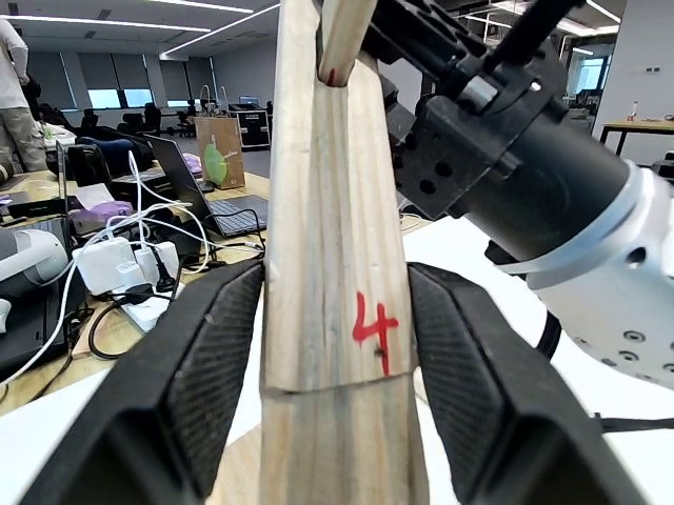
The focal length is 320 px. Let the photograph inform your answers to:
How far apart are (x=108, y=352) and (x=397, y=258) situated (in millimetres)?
489

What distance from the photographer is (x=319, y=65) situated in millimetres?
112

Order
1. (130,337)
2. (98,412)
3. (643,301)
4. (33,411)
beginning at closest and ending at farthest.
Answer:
(98,412) < (643,301) < (33,411) < (130,337)

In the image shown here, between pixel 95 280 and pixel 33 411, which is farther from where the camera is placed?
pixel 95 280

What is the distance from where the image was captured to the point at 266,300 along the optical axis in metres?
0.091

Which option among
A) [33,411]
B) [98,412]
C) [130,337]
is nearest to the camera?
[98,412]

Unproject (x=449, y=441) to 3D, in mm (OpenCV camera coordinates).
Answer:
(25, 39, 69)

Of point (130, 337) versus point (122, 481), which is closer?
point (122, 481)

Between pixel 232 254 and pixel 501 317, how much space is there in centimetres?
71.7

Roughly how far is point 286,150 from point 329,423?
8.1 centimetres

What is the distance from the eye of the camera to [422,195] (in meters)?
0.141

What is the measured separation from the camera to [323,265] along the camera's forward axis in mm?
93

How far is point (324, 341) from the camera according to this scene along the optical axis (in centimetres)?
8.7

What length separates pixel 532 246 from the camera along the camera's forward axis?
141 millimetres

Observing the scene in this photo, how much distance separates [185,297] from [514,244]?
0.454 feet

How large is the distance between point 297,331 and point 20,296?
643 millimetres

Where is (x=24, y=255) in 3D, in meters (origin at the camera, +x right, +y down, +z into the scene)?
(-0.480, -0.009, 0.491)

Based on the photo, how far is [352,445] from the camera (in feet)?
0.271

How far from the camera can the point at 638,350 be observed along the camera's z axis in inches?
5.52

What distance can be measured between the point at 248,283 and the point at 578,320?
0.150m

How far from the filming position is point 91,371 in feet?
1.336

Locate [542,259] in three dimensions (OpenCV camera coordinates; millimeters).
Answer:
(92, -1, 141)
